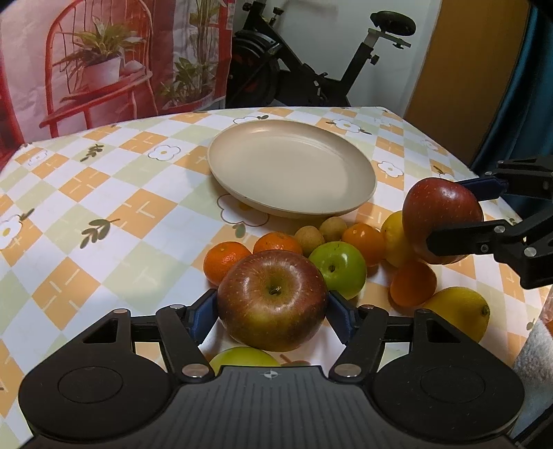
In this picture, how far from the camera is point [339, 185] (inches)? Leave out the unit. Answer: 11.6
In this picture, how far from the camera is point [121, 213] (inches)? Leave out the unit. Answer: 9.0
In this picture, how far from the camera is point [316, 32] (inches)? Leave out the unit. Answer: 43.6
In this picture, how far from the camera is point [297, 62] (inches)? Leave out the unit. Answer: 41.6
In this picture, how far from the camera is point [442, 101] (inches)? Leave out the unit. Answer: 25.8
In this picture, how far from the camera is point [406, 277] (inches)? Leave out the unit. Answer: 7.1
